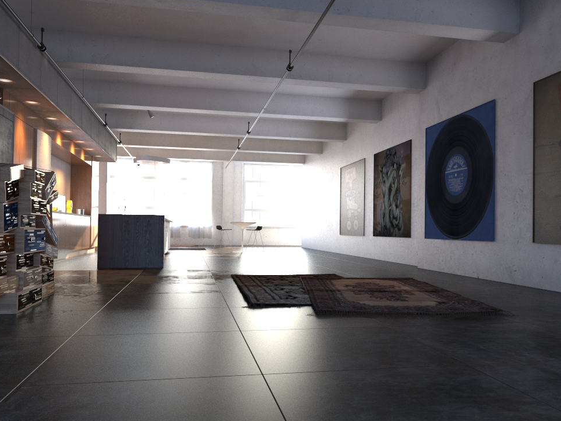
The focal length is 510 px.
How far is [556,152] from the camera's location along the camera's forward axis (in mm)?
6204

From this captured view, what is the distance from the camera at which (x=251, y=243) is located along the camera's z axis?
23680mm

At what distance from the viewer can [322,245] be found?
59.4 ft

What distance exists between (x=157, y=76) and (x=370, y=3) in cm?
592

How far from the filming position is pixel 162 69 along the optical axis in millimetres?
9010

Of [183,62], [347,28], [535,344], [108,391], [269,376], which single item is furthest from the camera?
[183,62]

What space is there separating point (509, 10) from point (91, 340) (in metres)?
6.75

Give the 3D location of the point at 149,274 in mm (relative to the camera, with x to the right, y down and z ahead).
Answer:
(-2015, 989, 7947)

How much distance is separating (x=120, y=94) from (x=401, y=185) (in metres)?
6.60

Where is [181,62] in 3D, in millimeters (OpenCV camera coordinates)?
(-1722, -2569, 9065)

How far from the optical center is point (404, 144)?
1131 cm

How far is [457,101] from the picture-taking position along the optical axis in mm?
8652

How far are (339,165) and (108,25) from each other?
9235 mm

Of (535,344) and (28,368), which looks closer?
(28,368)

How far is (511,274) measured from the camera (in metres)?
7.03

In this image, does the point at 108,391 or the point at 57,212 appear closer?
the point at 108,391

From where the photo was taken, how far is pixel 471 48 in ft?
27.0

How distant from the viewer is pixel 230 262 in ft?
36.9

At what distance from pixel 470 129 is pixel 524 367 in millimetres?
6194

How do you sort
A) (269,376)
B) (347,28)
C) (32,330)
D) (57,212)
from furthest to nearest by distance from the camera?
(57,212)
(347,28)
(32,330)
(269,376)

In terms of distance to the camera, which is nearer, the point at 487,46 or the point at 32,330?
the point at 32,330

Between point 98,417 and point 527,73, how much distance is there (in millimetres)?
6839

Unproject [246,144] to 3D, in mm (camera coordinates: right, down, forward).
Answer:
(-1186, -2296, 17971)
